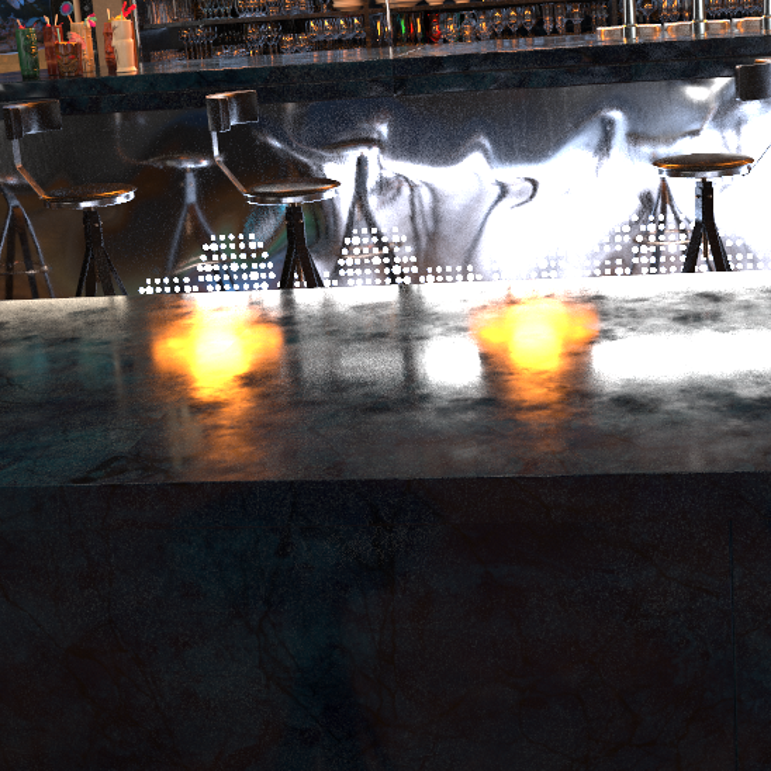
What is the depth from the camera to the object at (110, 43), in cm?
524.0
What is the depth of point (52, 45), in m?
5.123
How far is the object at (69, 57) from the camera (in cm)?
500.8
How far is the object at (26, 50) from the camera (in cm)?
502.9
